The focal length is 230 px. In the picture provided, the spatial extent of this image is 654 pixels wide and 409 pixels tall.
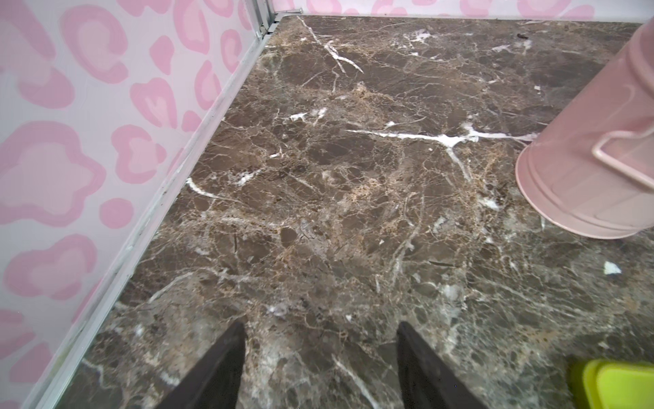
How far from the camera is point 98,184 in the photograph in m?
0.240

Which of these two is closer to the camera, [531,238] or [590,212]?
[590,212]

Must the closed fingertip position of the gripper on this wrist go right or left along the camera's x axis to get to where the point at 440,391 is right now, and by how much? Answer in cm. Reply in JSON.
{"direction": "right", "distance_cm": 3.4}

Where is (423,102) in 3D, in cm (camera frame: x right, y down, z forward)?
(11.4, -10.4, 25.0)

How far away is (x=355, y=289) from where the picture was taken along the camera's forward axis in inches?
7.02

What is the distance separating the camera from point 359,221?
20.2 centimetres

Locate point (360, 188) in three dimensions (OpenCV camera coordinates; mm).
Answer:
(39, -14, 215)

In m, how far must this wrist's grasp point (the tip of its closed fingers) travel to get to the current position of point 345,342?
0.083

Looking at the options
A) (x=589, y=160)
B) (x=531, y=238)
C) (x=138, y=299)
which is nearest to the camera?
(x=589, y=160)

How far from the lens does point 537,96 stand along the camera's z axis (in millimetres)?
233

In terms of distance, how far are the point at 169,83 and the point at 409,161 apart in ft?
0.997

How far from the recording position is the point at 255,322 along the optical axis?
0.177 metres

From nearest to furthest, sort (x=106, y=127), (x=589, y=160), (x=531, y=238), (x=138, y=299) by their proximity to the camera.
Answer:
(x=589, y=160), (x=531, y=238), (x=138, y=299), (x=106, y=127)

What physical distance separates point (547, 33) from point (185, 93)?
18.05 inches

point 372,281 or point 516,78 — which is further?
point 516,78

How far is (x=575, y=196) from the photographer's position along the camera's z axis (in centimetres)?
15.6

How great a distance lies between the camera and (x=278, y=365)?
0.163 m

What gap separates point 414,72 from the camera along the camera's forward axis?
0.272m

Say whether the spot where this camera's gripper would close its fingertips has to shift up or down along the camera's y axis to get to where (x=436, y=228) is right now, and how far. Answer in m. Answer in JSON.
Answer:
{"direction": "up", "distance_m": 0.032}

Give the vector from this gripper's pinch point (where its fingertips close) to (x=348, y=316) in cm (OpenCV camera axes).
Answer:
(2.2, 2.8, 7.5)

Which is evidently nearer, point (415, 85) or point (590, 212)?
point (590, 212)

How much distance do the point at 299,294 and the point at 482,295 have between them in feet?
0.444

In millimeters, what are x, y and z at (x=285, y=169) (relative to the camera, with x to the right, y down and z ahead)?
(-34, -33, 235)

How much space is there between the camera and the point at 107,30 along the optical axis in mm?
221

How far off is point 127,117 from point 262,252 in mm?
215

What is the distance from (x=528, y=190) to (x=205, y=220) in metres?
0.285

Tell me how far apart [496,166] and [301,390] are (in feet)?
0.767
